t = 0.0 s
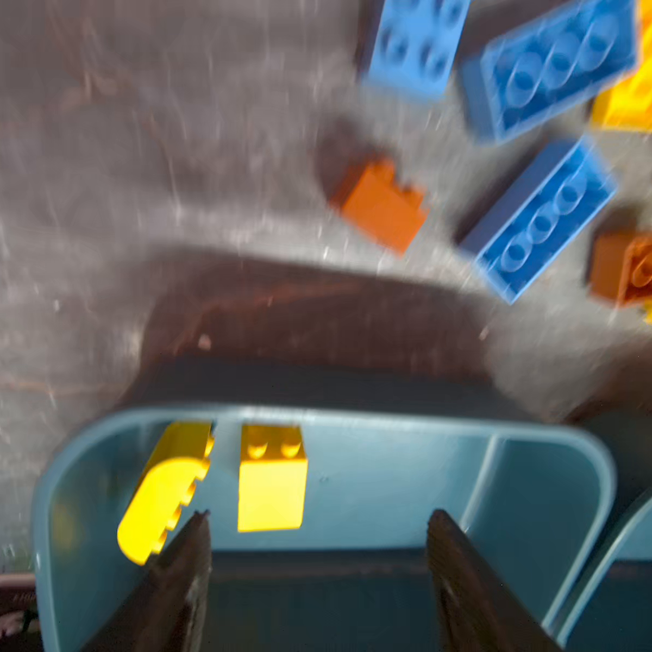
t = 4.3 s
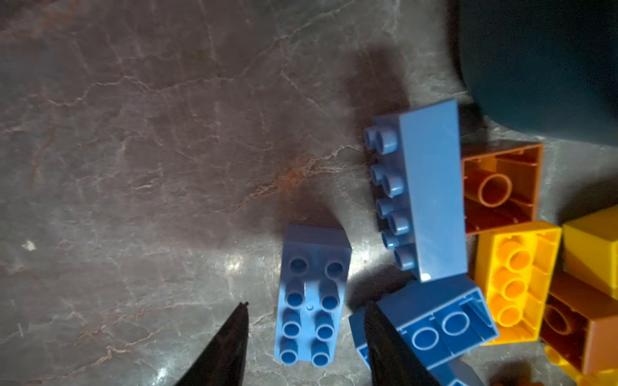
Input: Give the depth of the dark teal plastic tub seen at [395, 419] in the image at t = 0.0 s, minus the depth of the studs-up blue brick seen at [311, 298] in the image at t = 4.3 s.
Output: 3.2 centimeters
